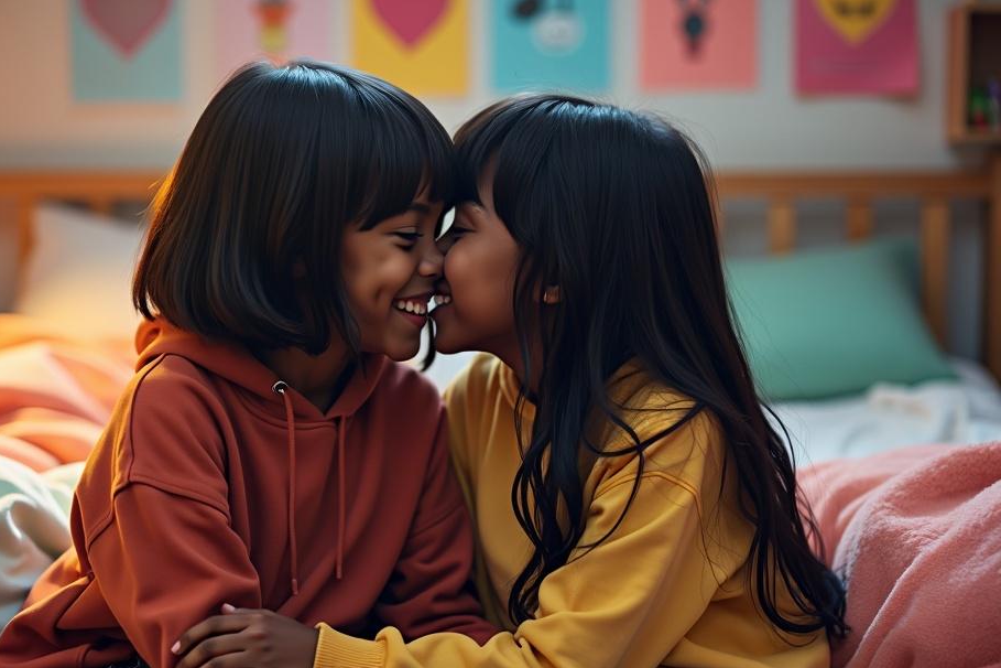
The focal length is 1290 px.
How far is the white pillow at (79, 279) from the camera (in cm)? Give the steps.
Edges: (18, 293), (139, 317)
Actual size ~ 22.8 cm
Size in pixels = sqrt((139 - 18)**2 + (317 - 293)**2) = 123 px
Distance = focal length * actual size / size in pixels = 1290 * 22.8 / 123 = 239.1 cm
